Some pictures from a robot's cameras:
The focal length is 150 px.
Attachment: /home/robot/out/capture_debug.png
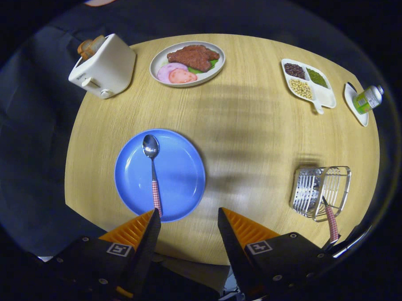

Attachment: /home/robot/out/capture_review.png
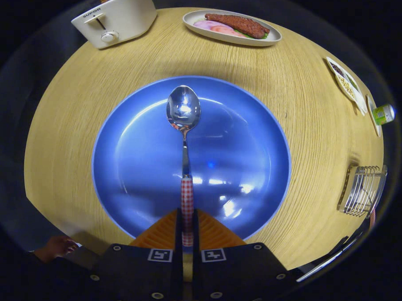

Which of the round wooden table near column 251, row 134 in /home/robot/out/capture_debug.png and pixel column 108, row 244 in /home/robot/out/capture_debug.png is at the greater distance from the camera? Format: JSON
{"result": "round wooden table near column 251, row 134 in /home/robot/out/capture_debug.png"}
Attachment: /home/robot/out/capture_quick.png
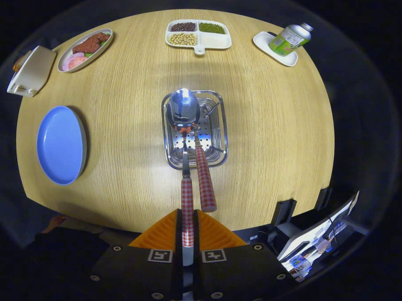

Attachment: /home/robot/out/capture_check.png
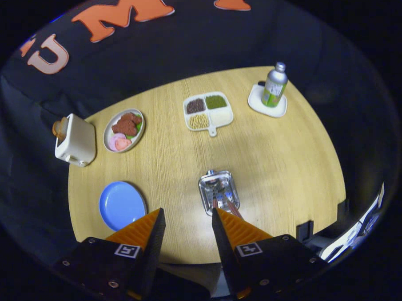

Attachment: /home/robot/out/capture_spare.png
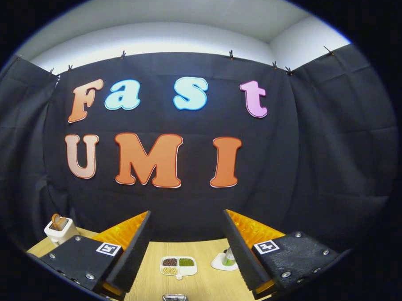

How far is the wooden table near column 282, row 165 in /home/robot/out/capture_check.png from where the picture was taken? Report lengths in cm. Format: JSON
{"result_cm": 36.7}
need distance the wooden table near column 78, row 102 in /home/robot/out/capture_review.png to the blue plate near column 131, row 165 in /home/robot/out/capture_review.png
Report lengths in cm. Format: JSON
{"result_cm": 18.2}
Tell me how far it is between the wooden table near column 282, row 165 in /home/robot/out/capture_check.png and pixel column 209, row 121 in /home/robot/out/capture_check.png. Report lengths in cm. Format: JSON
{"result_cm": 27.1}
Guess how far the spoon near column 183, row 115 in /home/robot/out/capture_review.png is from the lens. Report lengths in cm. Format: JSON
{"result_cm": 14.7}
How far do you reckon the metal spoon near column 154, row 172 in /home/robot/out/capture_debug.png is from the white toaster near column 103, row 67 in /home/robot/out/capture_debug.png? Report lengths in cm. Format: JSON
{"result_cm": 32.7}
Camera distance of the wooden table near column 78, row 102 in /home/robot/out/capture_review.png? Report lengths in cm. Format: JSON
{"result_cm": 17.6}
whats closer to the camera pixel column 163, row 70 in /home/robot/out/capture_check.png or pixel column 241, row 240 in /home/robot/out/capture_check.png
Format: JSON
{"result": "pixel column 241, row 240 in /home/robot/out/capture_check.png"}
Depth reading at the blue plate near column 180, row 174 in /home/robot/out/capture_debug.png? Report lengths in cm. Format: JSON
{"result_cm": 28.8}
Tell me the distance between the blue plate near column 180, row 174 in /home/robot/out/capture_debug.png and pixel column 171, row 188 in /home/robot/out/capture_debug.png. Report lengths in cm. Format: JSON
{"result_cm": 4.1}
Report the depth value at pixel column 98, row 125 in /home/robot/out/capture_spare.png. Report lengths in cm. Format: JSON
{"result_cm": 63.6}
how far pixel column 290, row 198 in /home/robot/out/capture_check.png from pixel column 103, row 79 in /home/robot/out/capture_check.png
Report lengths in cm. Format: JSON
{"result_cm": 90.5}
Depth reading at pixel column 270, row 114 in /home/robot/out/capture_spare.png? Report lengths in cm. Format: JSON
{"result_cm": 75.7}
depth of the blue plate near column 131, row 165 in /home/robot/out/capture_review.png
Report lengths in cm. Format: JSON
{"result_cm": 15.6}
